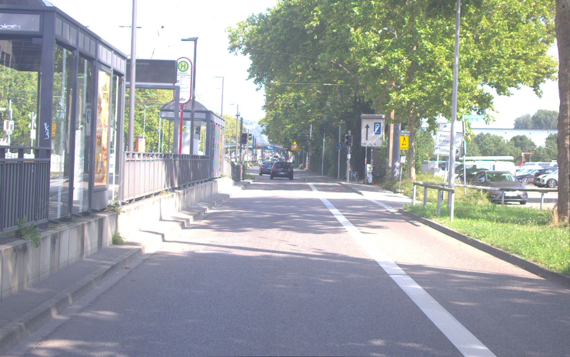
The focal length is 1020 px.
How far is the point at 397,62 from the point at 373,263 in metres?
32.1

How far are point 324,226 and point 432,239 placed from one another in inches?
166

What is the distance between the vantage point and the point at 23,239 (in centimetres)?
1022

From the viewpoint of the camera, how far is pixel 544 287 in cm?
1196

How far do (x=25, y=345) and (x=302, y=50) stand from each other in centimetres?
5346

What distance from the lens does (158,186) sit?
69.6 feet

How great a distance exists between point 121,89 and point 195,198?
11903mm

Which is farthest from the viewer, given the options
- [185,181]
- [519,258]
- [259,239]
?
[185,181]

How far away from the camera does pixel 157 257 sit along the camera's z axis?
14.7m

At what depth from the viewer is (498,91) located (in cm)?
4924

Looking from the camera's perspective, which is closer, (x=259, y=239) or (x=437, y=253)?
(x=437, y=253)

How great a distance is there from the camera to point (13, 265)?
31.2 feet

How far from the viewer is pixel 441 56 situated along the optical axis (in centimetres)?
4592

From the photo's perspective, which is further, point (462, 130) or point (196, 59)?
point (462, 130)

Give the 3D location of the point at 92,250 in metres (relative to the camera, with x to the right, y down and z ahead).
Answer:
(-2.52, 0.99, 13.43)

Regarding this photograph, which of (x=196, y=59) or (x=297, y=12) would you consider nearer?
(x=196, y=59)

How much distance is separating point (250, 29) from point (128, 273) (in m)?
53.5

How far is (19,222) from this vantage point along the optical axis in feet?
34.0

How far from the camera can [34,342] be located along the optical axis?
815 cm

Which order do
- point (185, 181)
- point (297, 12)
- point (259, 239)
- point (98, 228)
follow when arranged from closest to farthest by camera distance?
point (98, 228), point (259, 239), point (185, 181), point (297, 12)

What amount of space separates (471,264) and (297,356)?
284 inches

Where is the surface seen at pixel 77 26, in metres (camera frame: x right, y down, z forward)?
(-2.57, -1.83, 12.69)

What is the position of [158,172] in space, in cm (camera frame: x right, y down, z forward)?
(-258, -4, 2108)
